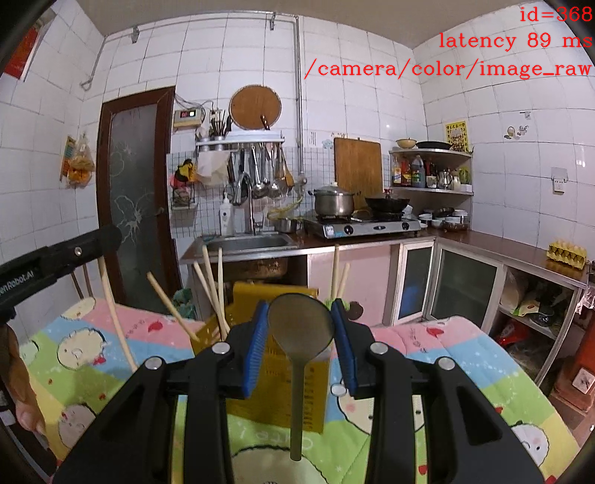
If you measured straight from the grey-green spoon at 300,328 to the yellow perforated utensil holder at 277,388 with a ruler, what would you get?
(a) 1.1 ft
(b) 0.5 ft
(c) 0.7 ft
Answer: (b)
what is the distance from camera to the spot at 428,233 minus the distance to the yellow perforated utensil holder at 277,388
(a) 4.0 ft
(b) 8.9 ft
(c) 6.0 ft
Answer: (a)
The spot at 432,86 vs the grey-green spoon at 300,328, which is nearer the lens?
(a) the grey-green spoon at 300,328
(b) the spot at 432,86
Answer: (a)
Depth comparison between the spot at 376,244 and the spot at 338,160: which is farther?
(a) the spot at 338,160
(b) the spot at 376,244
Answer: (a)
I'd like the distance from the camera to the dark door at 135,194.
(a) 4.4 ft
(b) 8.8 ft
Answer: (a)
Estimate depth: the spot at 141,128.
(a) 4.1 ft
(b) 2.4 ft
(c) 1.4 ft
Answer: (a)
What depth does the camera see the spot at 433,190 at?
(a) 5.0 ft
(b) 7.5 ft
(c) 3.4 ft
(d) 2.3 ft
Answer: (a)
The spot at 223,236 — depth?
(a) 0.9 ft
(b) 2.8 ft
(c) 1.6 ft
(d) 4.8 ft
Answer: (d)
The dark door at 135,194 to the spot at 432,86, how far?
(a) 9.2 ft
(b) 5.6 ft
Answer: (a)
